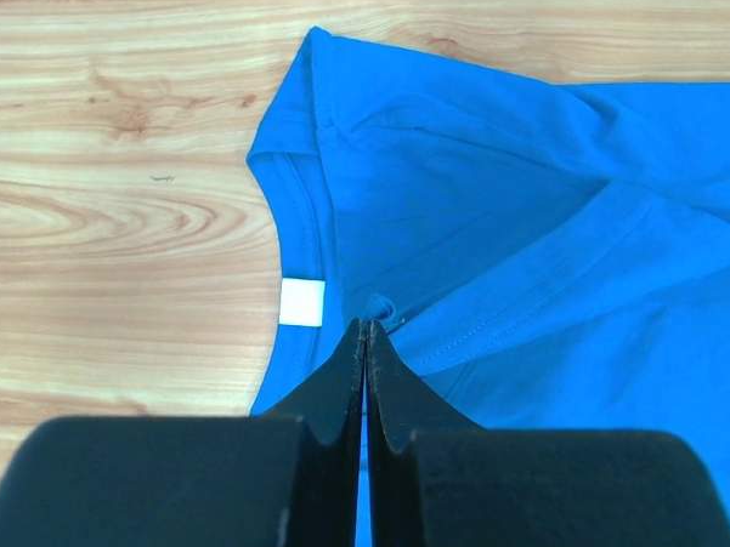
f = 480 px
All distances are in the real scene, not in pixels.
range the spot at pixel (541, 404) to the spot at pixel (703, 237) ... 122mm.
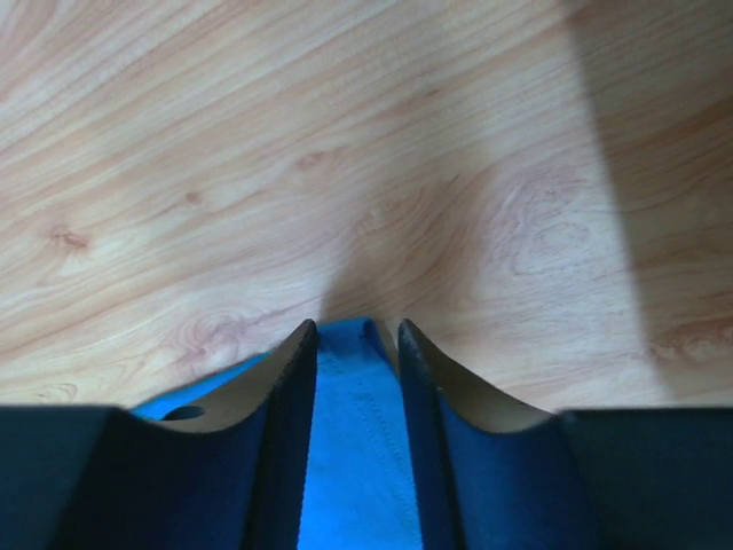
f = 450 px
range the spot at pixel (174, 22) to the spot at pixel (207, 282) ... 85mm.
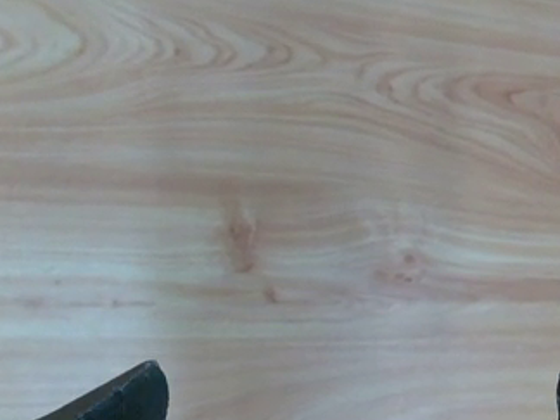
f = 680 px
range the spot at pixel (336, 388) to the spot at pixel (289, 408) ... 27mm.
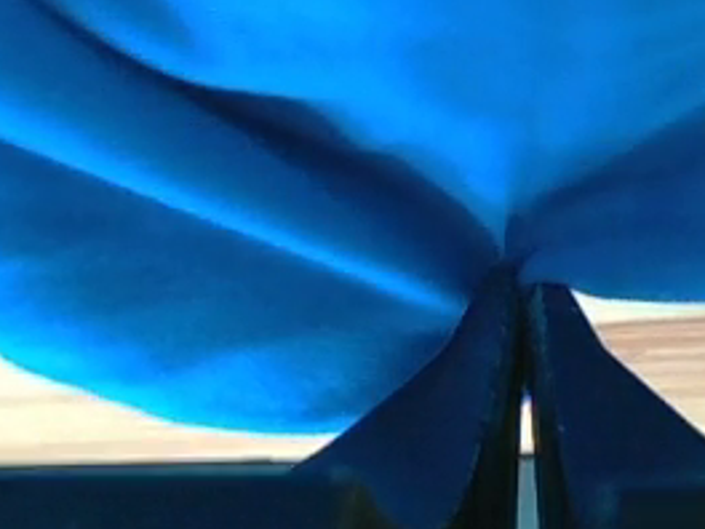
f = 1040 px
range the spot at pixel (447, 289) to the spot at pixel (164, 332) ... 46mm.
